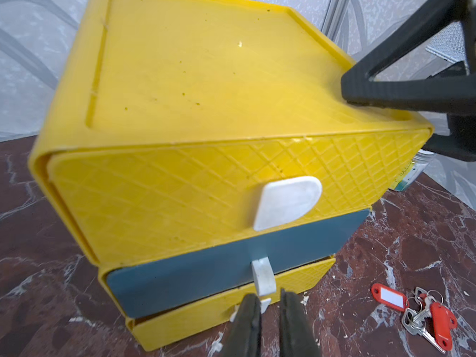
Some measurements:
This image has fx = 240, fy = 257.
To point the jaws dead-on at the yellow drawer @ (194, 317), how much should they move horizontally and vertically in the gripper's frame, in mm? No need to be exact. left 61 millimeters; down 99 millimeters
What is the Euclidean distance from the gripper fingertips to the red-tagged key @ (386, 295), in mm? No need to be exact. 278 millimeters
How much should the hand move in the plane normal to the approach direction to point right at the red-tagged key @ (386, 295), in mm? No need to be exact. right 150 millimeters; down 186 millimeters
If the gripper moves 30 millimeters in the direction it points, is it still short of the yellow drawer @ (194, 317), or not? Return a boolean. true
